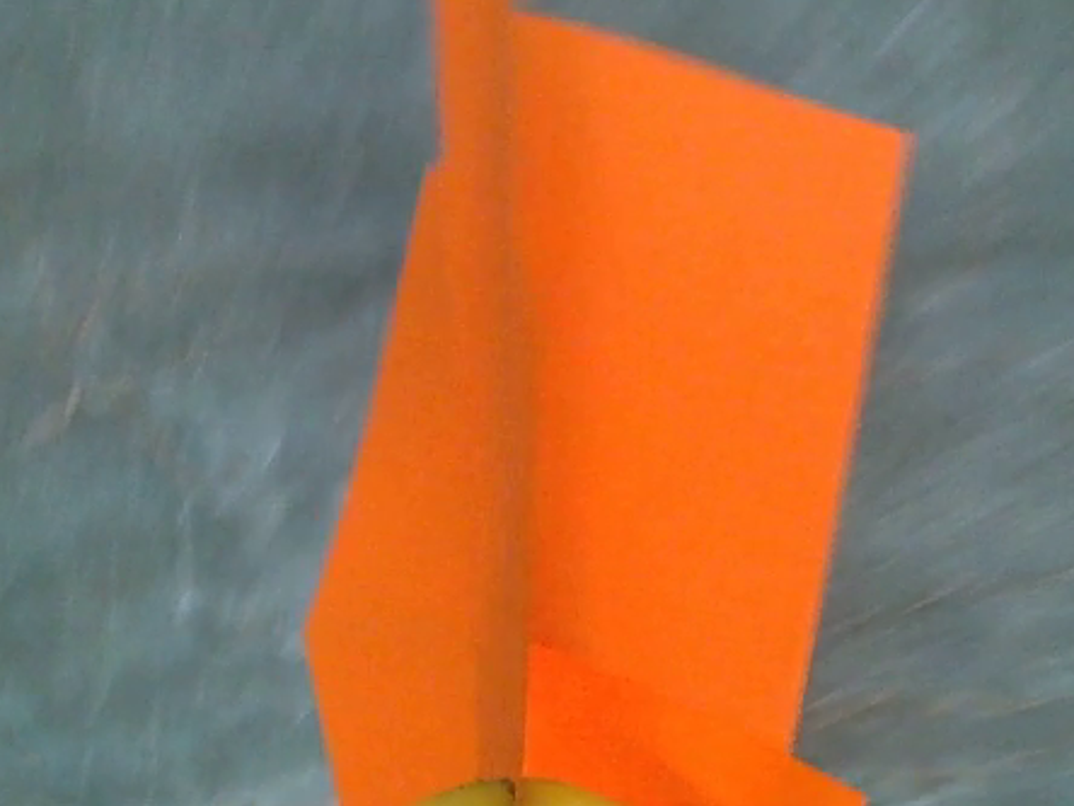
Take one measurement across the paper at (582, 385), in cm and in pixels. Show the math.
Actual size ~ 9.1 cm
Edge pixels: (386, 358), (853, 424)
Apparent size = sqrt((853 - 386)**2 + (424 - 358)**2) = 472 px
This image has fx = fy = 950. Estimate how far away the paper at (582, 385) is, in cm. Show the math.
Distance = focal length * actual size / apparent size = 950 * 9.1 / 472 = 18.3 cm
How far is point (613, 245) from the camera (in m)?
0.19
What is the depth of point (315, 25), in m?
0.21
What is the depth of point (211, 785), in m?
0.18
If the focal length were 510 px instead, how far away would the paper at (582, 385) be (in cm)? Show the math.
Distance = focal length * actual size / apparent size = 510 * 9.1 / 472 = 9.8 cm
